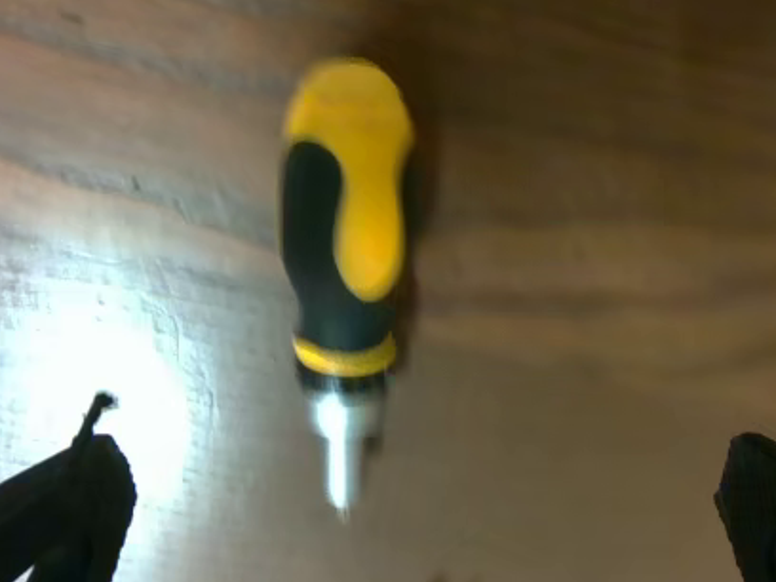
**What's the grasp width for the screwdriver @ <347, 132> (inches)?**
Approximately 0.9 in.

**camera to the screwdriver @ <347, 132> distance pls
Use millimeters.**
Approximately 123 mm.

